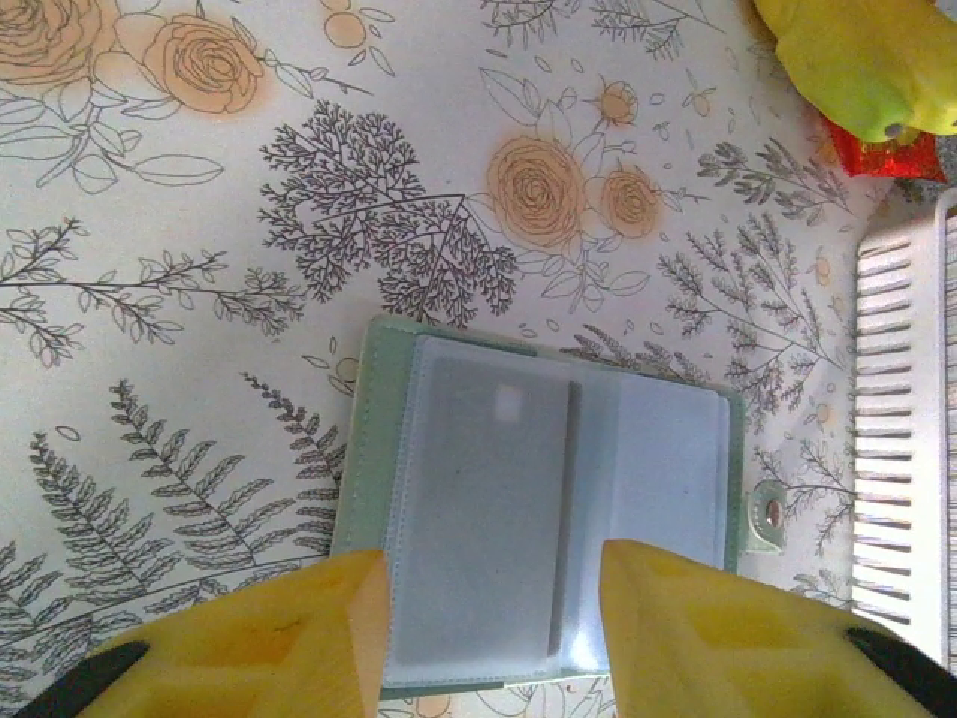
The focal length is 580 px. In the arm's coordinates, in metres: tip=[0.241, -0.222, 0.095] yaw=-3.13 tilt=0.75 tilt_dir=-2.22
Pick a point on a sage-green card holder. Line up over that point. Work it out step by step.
Sage-green card holder: at (503, 456)
Where the gripper would land: (357, 517)
Offset right in the picture ≈ 0.043 m
Offset up in the picture ≈ 0.016 m
Picture right, in the arm's axes = (cos(yaw), sin(yaw)) = (cos(-3.13), sin(-3.13)) = (-1.000, -0.012)
Picture up, in the arm's axes = (-sin(yaw), cos(yaw)) = (0.012, -1.000)
Move = offset right × picture right + offset up × picture up = 0.043 × (-1.000, -0.012) + 0.016 × (0.012, -1.000) = (-0.043, -0.017) m
Target = tip + move = (0.241, -0.222) + (-0.043, -0.017) = (0.198, -0.239) m
Distance to move = √((-0.043)² + (-0.017)²) = 0.046 m
Lined up before moving (within 0.02 m)? 0.046 ≥ 0.02, so no
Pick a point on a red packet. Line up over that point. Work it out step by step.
Red packet: at (908, 157)
Where the gripper would land: (357, 517)
Offset right in the picture ≈ 0.278 m
Offset up in the picture ≈ 0.157 m
Picture right, in the arm's axes = (cos(yaw), sin(yaw)) = (cos(-3.13), sin(-3.13)) = (-1.000, -0.012)
Picture up, in the arm's axes = (-sin(yaw), cos(yaw)) = (0.012, -1.000)
Move = offset right × picture right + offset up × picture up = 0.278 × (-1.000, -0.012) + 0.157 × (0.012, -1.000) = (-0.276, -0.160) m
Target = tip + move = (0.241, -0.222) + (-0.276, -0.160) = (-0.035, -0.382) m
Distance to move = √((-0.276)² + (-0.160)²) = 0.319 m
Lined up before moving (within 0.02 m)? 0.319 ≥ 0.02, so no
